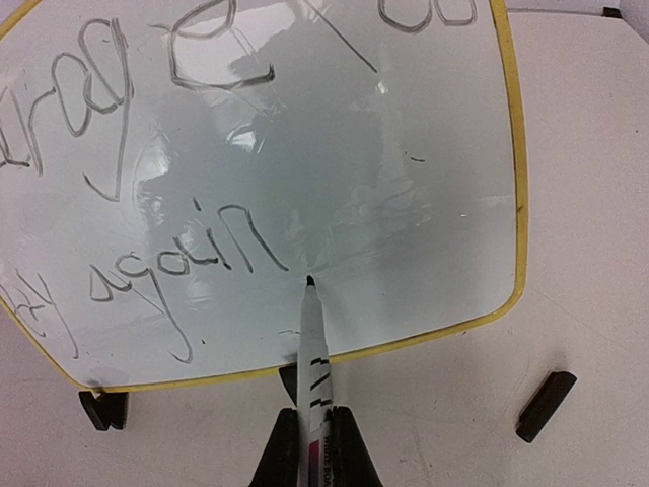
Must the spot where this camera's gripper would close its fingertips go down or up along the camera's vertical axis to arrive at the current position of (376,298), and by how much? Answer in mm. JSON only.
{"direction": "up", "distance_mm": 26}

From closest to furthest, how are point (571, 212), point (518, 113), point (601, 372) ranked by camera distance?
point (518, 113) → point (601, 372) → point (571, 212)

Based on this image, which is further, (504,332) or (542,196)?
(542,196)

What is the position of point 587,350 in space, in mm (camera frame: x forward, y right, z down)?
(151, 154, 61)

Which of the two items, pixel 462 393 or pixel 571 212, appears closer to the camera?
pixel 462 393

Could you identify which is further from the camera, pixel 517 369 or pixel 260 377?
pixel 260 377

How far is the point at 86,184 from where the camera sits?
0.409 ft

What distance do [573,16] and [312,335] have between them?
0.512 m

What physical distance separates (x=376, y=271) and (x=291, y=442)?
8.7cm

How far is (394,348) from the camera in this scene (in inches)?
6.71

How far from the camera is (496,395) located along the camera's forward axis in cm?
15.8

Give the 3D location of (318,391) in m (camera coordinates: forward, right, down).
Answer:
(0.094, 0.001, 0.042)

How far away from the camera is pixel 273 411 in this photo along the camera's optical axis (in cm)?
18.8

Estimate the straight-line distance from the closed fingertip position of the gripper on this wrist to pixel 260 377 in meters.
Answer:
0.117

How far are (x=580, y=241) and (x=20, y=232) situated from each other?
1.076 ft

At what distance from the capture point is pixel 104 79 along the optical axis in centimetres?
10.4

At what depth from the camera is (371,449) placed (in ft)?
0.536

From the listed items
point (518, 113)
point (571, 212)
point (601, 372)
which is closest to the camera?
point (518, 113)

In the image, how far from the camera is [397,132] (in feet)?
0.382

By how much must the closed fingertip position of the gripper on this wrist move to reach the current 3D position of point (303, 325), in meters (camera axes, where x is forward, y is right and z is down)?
(0.027, -0.007, -0.023)

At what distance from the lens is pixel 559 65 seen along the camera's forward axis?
26.5 centimetres

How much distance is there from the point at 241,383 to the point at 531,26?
0.474 metres

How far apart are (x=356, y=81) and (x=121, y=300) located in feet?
0.486

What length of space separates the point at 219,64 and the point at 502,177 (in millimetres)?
113

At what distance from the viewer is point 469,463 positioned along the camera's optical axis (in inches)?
5.70

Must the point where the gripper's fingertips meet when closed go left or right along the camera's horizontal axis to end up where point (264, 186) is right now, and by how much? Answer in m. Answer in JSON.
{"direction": "left", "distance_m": 0.022}

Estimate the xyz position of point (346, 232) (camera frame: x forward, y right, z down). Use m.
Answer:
(0.137, 0.012, -0.004)
